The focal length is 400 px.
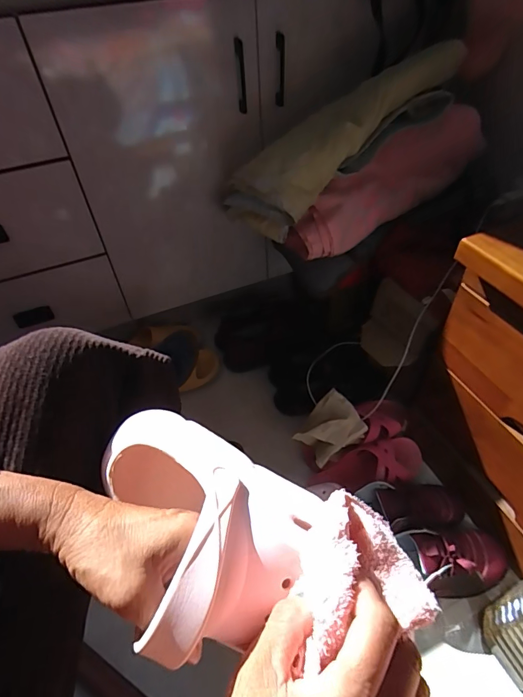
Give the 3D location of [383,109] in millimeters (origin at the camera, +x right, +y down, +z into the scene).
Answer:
(213, -417, 704)

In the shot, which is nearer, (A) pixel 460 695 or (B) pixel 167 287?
(A) pixel 460 695

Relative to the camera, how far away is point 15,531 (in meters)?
0.237

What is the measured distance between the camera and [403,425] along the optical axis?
0.873 m

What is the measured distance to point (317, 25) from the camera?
674 mm

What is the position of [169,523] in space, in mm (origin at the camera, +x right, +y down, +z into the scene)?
(-56, 106, 243)

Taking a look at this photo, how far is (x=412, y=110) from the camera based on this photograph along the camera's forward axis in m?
0.735

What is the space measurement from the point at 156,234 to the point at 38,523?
2.492 feet

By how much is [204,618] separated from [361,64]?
87.5 cm

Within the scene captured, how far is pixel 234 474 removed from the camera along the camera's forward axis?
28.6 cm

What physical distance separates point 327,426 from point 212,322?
48.2 cm

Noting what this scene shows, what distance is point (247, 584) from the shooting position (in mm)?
246

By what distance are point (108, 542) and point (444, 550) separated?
597mm

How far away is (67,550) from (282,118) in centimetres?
84.9

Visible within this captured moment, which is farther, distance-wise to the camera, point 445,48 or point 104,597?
point 445,48

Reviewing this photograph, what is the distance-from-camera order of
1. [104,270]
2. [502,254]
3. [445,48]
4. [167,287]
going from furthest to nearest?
[167,287]
[104,270]
[445,48]
[502,254]

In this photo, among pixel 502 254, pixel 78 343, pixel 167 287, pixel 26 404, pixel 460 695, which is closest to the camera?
pixel 26 404

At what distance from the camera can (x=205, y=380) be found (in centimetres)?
101.2

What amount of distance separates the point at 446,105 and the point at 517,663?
89.6cm

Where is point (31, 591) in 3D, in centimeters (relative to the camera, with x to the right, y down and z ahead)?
(-15.7, 16.6, 27.6)

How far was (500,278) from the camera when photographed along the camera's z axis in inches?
18.97

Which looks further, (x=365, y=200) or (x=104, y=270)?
(x=104, y=270)

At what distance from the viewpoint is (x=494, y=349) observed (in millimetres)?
577
